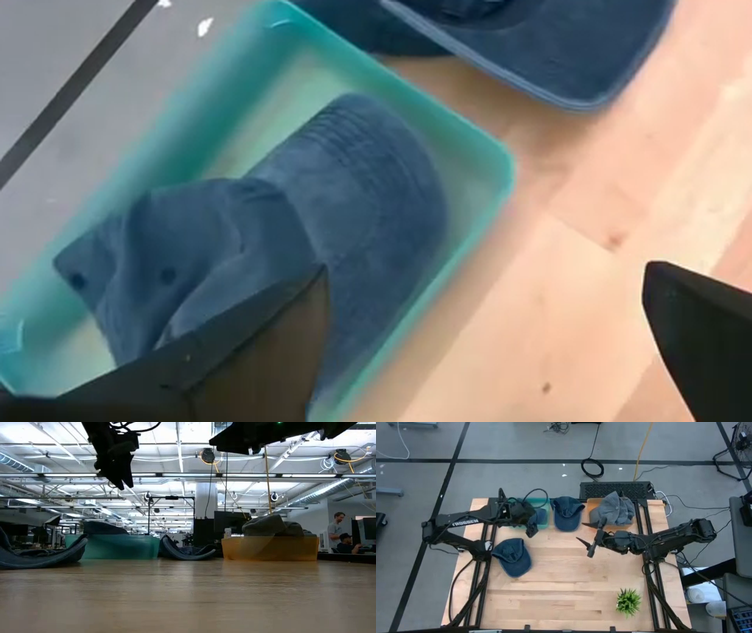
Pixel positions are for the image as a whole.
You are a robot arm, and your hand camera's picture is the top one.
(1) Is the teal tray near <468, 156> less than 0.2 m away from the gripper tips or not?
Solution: yes
